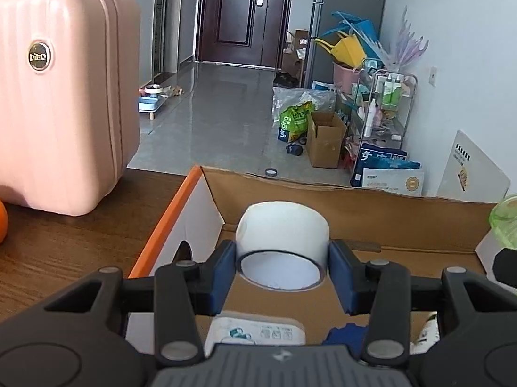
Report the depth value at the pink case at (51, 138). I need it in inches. 10.5 in
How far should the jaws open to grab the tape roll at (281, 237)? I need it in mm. 39 mm
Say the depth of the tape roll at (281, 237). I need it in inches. 5.6 in
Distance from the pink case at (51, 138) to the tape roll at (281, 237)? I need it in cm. 24.9 cm
